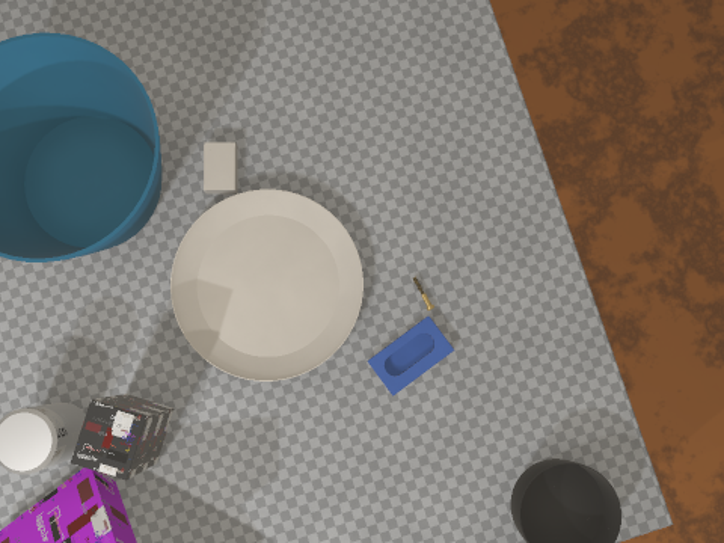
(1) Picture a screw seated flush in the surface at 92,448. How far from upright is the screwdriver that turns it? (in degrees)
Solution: 0°
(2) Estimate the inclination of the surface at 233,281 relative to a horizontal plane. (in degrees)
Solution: 0°
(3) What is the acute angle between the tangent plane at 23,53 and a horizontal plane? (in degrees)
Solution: 80°
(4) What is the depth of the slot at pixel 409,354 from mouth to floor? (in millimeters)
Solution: 11 millimetres
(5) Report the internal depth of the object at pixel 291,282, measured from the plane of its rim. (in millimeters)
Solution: 17 millimetres
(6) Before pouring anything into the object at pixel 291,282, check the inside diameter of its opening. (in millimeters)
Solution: 218 millimetres
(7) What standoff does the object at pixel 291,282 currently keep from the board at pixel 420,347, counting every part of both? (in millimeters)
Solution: 35 millimetres
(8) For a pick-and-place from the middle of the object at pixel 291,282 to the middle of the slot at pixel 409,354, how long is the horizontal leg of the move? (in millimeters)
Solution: 181 millimetres
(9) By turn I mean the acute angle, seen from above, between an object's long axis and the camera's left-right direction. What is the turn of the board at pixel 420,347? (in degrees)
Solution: 37°
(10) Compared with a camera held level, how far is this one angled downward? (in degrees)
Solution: 84°
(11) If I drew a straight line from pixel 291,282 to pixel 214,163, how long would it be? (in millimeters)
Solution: 165 millimetres
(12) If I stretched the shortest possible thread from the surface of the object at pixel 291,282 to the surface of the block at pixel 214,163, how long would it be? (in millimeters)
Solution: 7 millimetres
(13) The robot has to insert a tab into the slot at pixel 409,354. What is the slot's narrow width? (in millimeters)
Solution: 25 millimetres
